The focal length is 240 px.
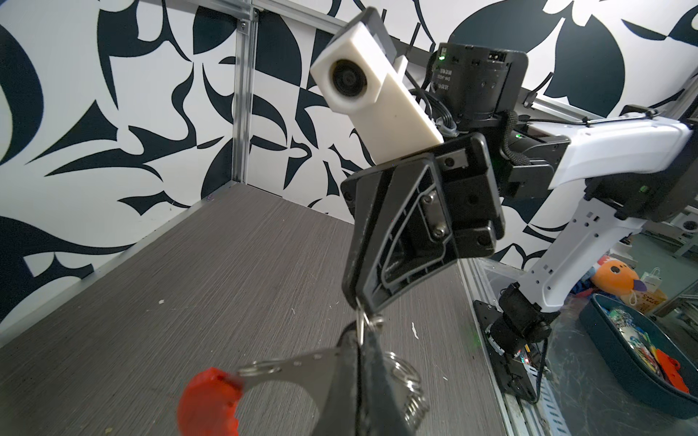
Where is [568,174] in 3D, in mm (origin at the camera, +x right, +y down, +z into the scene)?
(218, -32, 253)

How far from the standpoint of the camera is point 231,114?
0.674 m

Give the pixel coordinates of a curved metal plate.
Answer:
(295, 367)

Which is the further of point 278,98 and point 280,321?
point 278,98

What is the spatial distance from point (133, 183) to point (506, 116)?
600 millimetres

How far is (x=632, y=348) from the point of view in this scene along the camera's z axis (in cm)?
54.0

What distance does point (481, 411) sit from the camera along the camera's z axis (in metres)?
0.414

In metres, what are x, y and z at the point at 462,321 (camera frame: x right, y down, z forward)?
(0.242, 0.245, 0.565)

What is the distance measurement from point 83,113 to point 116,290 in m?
0.254

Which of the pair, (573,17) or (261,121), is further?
(261,121)

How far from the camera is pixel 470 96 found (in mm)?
188

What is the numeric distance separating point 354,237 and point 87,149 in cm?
48.3

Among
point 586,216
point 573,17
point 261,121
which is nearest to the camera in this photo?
point 586,216

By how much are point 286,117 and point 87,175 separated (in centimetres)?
43.4

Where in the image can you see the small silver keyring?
[368, 322]

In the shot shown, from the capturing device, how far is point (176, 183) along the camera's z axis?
55.5 cm

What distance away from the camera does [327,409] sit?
6.1 cm

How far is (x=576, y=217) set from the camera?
1.302ft

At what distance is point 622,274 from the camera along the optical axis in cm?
73.9
